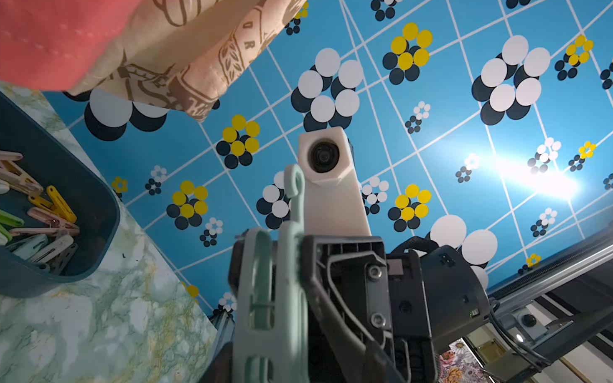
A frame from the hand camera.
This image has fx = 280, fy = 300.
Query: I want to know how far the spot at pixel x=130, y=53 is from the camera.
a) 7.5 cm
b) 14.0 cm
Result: b)
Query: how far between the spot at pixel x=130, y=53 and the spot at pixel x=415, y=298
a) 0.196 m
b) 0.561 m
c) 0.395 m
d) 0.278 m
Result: a)
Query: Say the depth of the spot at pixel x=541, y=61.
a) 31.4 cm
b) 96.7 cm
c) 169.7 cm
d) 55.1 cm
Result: d)
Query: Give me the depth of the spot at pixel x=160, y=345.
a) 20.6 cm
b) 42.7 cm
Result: b)
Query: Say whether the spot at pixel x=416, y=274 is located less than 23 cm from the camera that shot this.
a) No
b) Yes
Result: b)
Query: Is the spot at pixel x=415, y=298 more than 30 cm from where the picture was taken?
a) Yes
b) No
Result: b)
